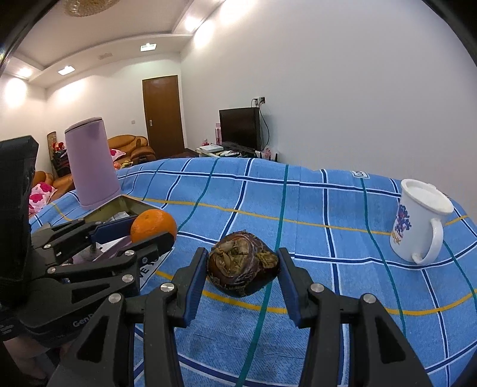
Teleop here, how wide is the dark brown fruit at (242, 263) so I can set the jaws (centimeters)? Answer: 3.9 cm
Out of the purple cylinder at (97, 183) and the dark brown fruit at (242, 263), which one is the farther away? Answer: The purple cylinder
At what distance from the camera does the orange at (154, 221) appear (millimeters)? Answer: 148 mm
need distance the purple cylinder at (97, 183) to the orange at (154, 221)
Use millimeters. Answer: 364 mm
